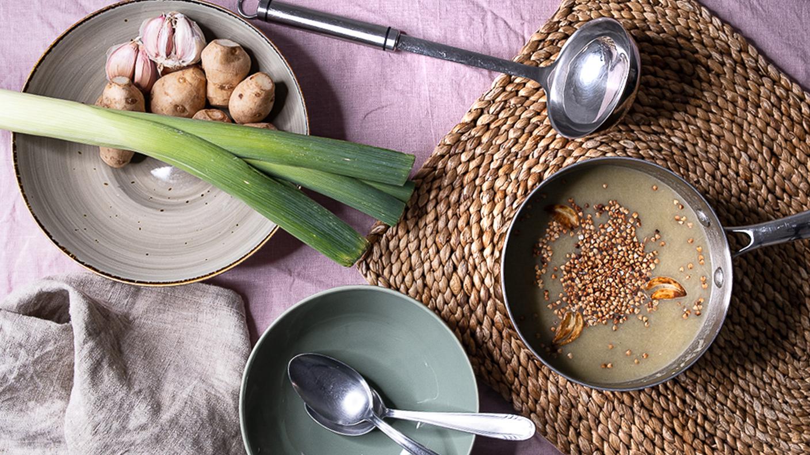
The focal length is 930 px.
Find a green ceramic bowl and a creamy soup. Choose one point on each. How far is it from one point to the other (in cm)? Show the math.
Green ceramic bowl: pixel (371, 352), depth: about 81.9 cm
Creamy soup: pixel (613, 274), depth: about 78.6 cm
Offset in the image plane: about 21.7 cm
Depth offset = 81.9 - 78.6 = 3.3 cm
Straight-line distance = sqrt(offset in the image plane^2 + depth offset^2) = sqrt(21.7^2 + 3.3^2) = 21.9 cm
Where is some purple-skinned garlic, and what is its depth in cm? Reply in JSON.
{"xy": [172, 41], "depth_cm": 79.5}
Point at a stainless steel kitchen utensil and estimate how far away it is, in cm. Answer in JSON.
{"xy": [440, 419], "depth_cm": 76.3}
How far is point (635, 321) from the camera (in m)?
0.786
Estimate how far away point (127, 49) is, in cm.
80.6
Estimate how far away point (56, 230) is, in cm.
80.4
